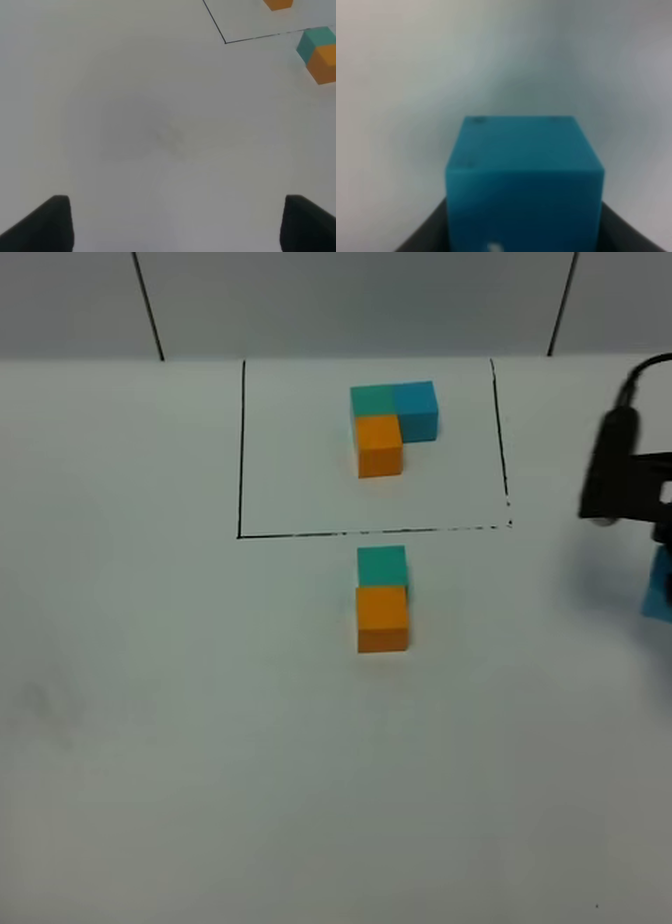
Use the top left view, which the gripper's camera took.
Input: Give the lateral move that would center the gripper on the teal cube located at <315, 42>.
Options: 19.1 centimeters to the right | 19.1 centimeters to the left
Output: 19.1 centimeters to the right
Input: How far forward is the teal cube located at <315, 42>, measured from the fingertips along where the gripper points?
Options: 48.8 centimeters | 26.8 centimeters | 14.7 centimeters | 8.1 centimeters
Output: 26.8 centimeters
